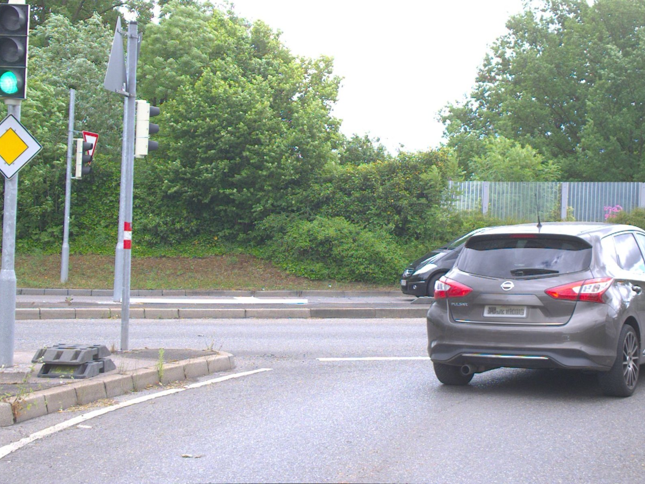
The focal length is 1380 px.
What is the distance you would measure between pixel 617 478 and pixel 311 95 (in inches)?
1033

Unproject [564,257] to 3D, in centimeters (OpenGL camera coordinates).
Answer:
(203, -13, -1162)

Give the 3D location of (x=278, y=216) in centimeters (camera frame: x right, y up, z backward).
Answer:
(-106, 61, -3309)

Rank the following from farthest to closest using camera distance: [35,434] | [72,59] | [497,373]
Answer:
1. [72,59]
2. [497,373]
3. [35,434]

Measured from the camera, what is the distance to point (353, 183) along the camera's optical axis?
32892 millimetres

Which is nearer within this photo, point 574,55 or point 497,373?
point 497,373

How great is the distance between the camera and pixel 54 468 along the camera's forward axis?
27.6 feet

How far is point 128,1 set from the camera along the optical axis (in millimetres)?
39452

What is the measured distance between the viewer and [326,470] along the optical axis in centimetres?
852

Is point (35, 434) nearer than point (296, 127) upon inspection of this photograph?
Yes

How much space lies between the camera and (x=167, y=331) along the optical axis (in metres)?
18.4

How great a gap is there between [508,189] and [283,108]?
20.2 feet

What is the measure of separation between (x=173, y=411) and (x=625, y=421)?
11.8 ft

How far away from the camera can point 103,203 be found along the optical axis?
33144mm

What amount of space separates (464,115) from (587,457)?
6352cm

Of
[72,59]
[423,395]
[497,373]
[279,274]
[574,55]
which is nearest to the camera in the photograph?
[497,373]

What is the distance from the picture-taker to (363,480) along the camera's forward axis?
832 cm

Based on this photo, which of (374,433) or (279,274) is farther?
(279,274)

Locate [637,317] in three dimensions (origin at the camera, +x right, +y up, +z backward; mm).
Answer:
(2705, -645, -11907)

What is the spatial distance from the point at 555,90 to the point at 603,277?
49237 millimetres

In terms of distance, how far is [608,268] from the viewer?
1169 centimetres

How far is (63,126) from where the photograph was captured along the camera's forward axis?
107 feet

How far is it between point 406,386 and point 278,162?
64.1ft
